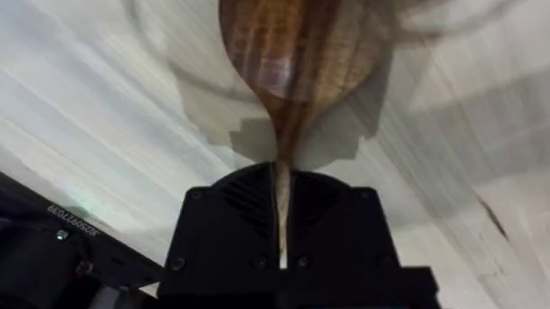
Prompt: How far from the camera would you say point (149, 60) is? Roughly is fine.
Response: Around 7 inches.

Prompt: How far away from the viewer does point (526, 158) sit? Roughly is fine.
Response: Around 7 inches.

Prompt: Is point (213, 109) or point (456, 84) the nearer one?
Response: Point (456, 84).

Prompt: What's the distance to the bowl at (292, 44) from the camera position? Roughly is fine.
Response: Around 7 inches.

Prompt: Taking depth into account, what's the distance between point (456, 84) and the bowl at (292, 44)? Roughly is fine.
Response: Around 3 inches.

